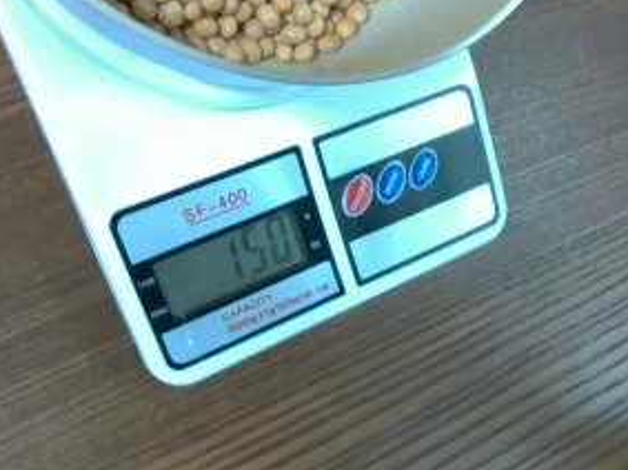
**is a 0.9cm opening between the fingers too small for the display seen at [218, 271]? Yes or no?**
Yes

**To bring the scale seen at [276, 198] over to the display seen at [218, 271], does the robot need to move it down or up in the image?**
Down

**Does the display seen at [218, 271] have to shift right or left so it's in the horizontal middle of the photo?**
Right

